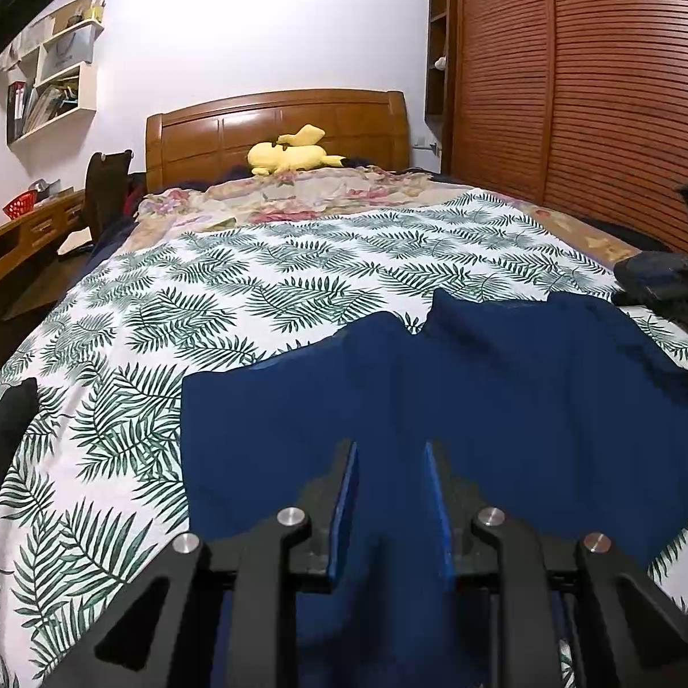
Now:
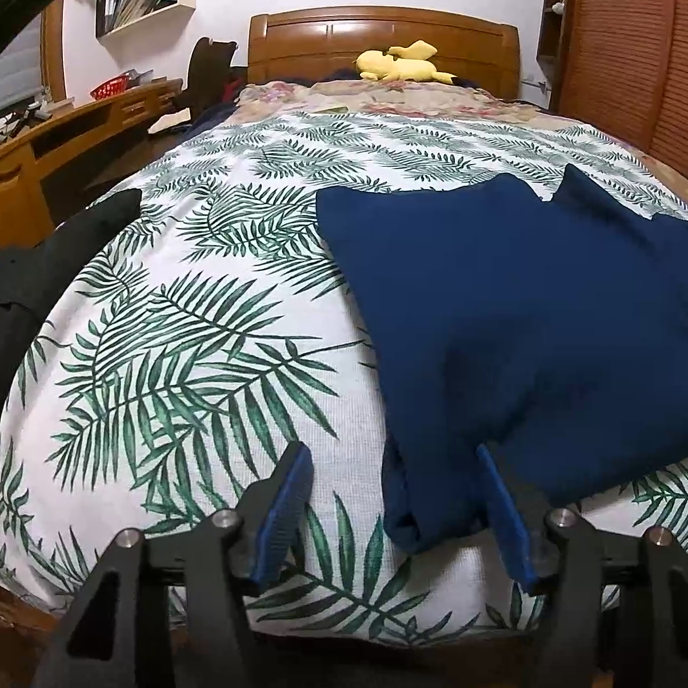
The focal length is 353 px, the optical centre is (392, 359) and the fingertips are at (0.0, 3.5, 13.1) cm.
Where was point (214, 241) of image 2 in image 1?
[101, 449]
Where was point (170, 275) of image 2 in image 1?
[71, 498]
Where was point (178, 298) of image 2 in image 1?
[80, 536]
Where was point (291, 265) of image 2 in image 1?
[162, 491]
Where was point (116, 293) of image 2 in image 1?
[33, 514]
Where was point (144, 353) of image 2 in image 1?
[68, 601]
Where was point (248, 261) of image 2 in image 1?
[129, 483]
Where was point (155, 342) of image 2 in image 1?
[73, 589]
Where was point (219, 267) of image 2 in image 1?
[106, 495]
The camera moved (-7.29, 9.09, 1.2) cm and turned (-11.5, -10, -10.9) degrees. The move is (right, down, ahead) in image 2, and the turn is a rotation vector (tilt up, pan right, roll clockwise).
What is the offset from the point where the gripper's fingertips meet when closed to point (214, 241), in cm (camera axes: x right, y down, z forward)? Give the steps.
Match in image 1: (101, 449)
Lens distortion: too large to triangulate
Depth by eye ≈ 27.9 cm
Right of the camera ≈ -16.3 cm
Down from the camera ≈ -10.8 cm
Offset = (right, down, depth) − fingertips = (-16.3, -10.8, 27.9) − (0.0, 3.5, 13.1) = (-16.3, -14.3, 14.8) cm
If I closed now, would that point be between the fingertips? no
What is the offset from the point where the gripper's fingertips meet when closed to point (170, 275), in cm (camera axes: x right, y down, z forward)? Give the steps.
Match in image 1: (71, 498)
Lens distortion: too large to triangulate
Depth by eye ≈ 23.0 cm
Right of the camera ≈ -17.4 cm
Down from the camera ≈ -6.6 cm
Offset = (right, down, depth) − fingertips = (-17.4, -6.6, 23.0) − (0.0, 3.5, 13.1) = (-17.4, -10.1, 9.9) cm
If I closed now, would that point be between the fingertips? no
